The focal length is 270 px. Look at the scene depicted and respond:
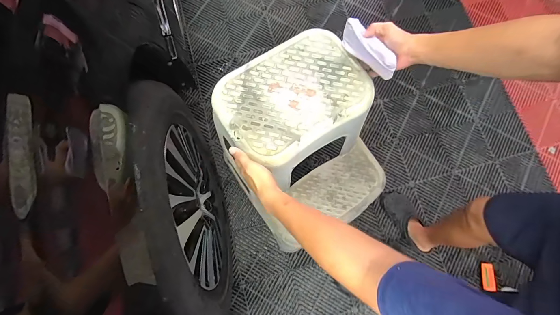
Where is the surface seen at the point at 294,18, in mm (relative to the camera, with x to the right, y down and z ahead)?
(76, -713, 1389)

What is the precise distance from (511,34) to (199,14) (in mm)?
1385

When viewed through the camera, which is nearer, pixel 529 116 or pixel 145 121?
pixel 145 121

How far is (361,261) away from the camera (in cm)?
31.1

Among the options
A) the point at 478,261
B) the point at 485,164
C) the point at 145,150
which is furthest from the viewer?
the point at 485,164

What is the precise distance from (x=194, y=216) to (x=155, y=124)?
9.65 inches

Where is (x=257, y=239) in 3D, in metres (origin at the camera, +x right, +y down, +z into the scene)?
(-0.095, 0.345, 1.133)

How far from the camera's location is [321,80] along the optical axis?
603 mm

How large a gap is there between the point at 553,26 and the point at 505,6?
1.468 m

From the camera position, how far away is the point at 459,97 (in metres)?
1.272

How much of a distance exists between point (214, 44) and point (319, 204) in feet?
3.254

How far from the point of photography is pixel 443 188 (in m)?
1.177

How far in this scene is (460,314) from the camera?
0.686 feet

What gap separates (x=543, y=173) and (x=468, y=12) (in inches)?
33.72

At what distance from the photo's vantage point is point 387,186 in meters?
1.157

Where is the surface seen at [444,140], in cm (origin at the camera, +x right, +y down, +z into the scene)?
(75.1, -7.9, 123.1)

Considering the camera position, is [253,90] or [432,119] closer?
[253,90]

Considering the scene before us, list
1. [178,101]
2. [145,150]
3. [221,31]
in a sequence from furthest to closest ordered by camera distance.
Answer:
[221,31] → [178,101] → [145,150]

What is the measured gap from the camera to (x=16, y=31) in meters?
1.197

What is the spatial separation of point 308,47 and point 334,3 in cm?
99.3

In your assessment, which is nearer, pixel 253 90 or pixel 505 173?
pixel 253 90

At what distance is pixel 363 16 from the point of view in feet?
4.550

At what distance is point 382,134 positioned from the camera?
1.226 metres
